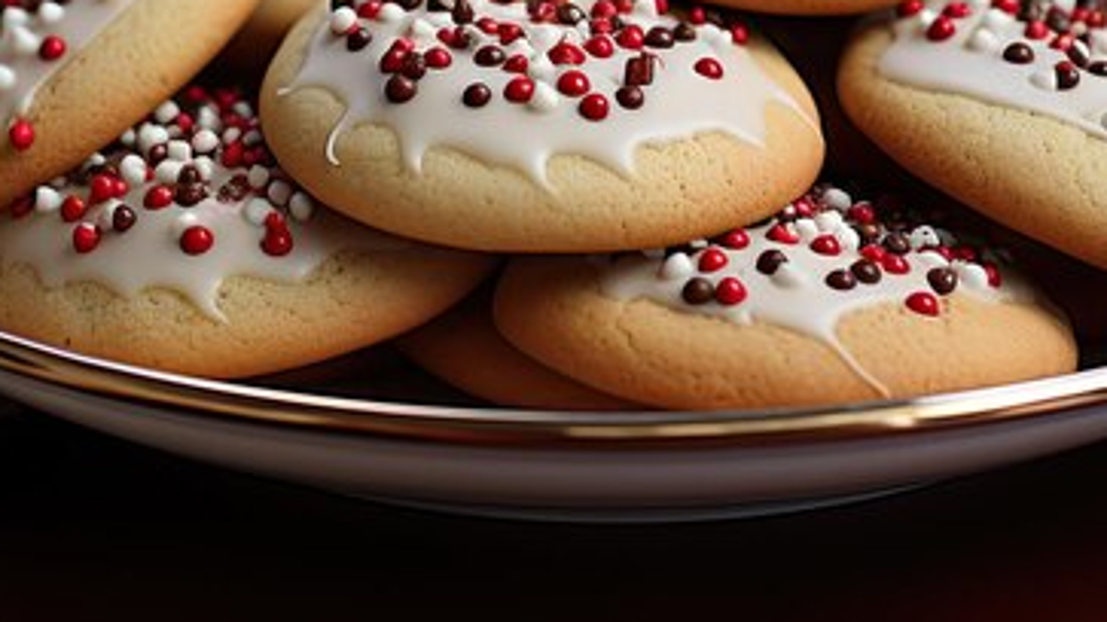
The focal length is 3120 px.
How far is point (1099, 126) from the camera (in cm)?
42.9
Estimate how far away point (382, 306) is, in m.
0.415
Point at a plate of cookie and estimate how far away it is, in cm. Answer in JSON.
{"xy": [614, 96], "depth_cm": 42.5}
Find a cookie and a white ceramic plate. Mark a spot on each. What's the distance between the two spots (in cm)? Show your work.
Cookie: pixel (788, 315), depth: about 40.6 cm
White ceramic plate: pixel (614, 443), depth: about 38.0 cm
Difference in the image plane: about 2.6 cm
Depth difference = 40.6 - 38.0 = 2.6 cm
Distance = sqrt(difference in the image plane^2 + depth difference^2) = sqrt(2.6^2 + 2.6^2) = 3.7 cm
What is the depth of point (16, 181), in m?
0.439
